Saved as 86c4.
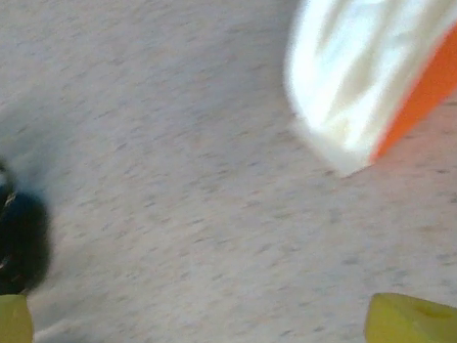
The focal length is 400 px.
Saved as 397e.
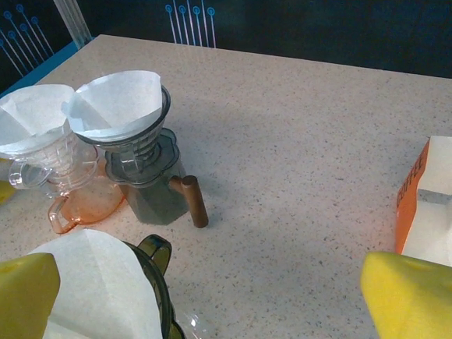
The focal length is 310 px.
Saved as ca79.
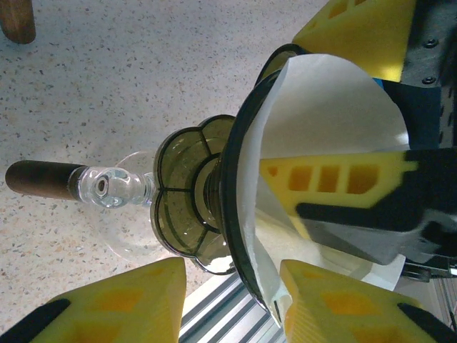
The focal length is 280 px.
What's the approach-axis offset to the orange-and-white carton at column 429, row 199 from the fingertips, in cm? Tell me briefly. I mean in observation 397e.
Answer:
25.3 cm ahead.
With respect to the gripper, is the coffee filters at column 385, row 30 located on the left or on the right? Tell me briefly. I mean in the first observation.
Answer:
Should be right.
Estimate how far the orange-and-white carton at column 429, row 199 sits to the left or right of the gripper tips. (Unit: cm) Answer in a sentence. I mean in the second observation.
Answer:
It's 28.4 cm right.
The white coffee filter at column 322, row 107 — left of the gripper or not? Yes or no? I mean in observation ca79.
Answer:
No.
